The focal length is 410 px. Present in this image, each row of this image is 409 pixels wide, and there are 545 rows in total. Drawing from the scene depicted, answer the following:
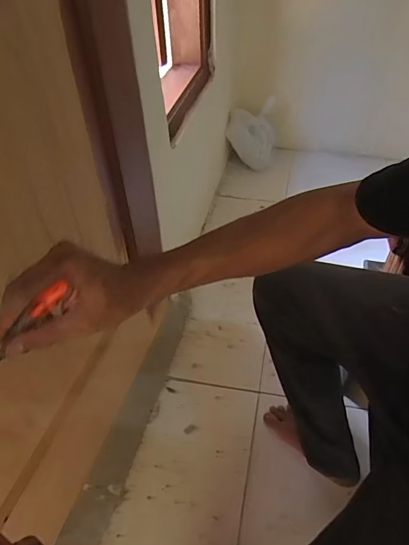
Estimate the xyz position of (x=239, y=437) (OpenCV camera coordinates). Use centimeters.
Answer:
(8.0, 37.1, 89.3)

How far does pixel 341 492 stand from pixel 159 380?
0.47m

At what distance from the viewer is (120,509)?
0.80 m

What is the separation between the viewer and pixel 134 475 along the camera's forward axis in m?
0.84

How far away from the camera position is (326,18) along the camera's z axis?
3.677 feet

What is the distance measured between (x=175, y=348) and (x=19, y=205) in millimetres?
641

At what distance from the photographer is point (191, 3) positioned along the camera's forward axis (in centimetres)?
110.1

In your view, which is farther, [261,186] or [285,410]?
[261,186]

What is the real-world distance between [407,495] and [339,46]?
1275mm

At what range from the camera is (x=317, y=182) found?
166.4cm

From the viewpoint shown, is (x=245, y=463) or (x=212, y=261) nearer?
(x=212, y=261)

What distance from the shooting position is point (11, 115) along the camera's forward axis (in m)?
0.47

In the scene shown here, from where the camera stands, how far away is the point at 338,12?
43.54 inches

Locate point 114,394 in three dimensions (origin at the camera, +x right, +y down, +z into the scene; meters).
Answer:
(-0.179, 0.247, 0.826)

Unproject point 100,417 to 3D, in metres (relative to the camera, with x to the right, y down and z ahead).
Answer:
(-0.203, 0.286, 0.805)

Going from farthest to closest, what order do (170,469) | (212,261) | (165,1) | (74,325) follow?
(165,1), (170,469), (212,261), (74,325)

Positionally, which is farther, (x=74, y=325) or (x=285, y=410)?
(x=285, y=410)

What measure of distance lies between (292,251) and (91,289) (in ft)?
0.67

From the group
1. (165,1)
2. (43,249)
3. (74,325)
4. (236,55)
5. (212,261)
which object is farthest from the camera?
(236,55)

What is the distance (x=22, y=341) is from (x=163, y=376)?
70.9 cm

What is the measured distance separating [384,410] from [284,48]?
1.14 m

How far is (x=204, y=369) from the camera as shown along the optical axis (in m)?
1.02

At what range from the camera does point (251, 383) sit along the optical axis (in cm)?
98.8
